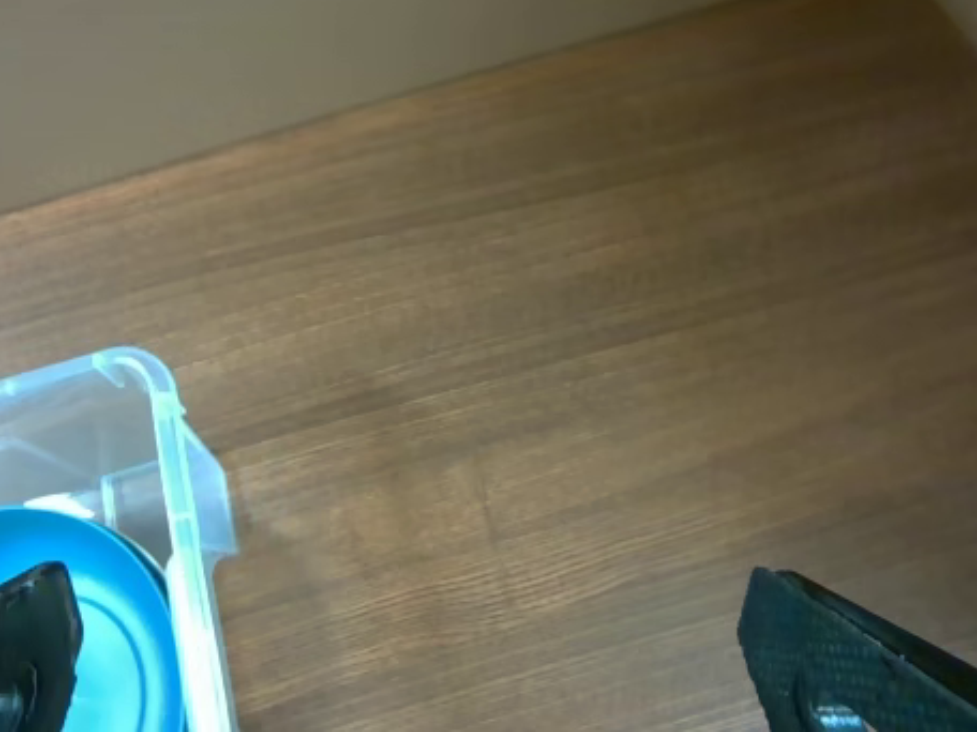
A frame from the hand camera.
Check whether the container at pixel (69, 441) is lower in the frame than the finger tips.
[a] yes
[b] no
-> b
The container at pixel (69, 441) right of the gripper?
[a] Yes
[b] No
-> b
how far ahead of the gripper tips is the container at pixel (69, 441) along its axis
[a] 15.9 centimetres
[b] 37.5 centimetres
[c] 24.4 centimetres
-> c
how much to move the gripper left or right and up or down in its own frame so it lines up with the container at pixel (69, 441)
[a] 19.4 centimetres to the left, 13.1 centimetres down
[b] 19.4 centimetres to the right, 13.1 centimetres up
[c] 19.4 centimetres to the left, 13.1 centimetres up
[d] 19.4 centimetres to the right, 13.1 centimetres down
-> a
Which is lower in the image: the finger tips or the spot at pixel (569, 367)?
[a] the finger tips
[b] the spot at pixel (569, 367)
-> a
